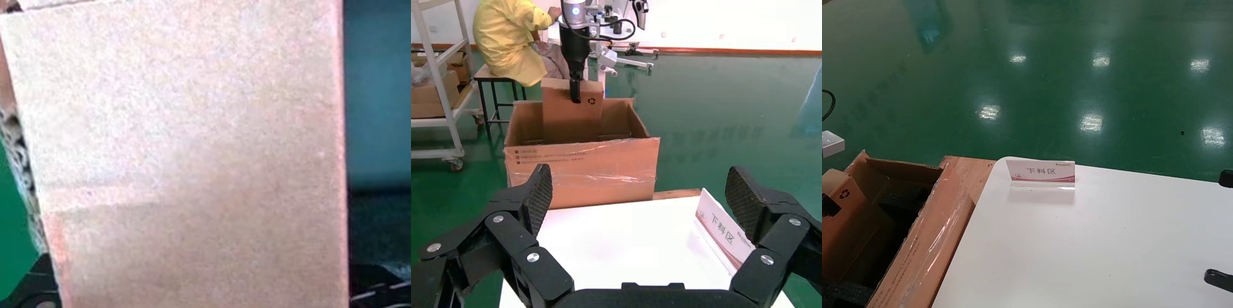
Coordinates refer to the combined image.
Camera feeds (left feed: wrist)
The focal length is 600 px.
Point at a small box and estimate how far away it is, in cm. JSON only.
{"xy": [192, 230], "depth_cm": 11.0}
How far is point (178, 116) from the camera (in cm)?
10.2
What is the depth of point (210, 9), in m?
0.095
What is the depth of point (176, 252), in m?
0.112
